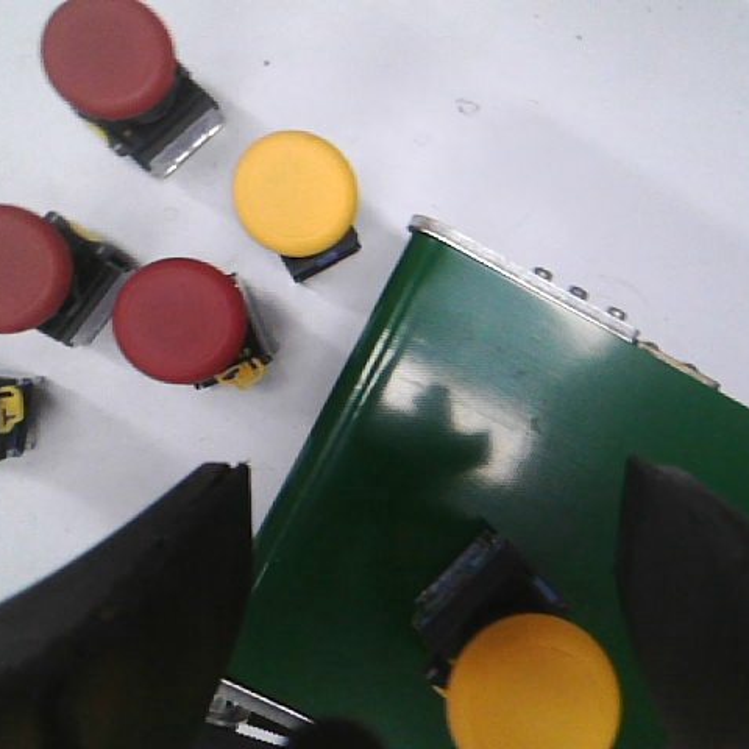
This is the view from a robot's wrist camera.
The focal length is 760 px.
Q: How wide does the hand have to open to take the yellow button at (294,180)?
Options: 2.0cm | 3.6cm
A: 3.6cm
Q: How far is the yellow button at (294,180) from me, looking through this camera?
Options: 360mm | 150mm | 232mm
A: 232mm
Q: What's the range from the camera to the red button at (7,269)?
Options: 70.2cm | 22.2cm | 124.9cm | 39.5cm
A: 22.2cm
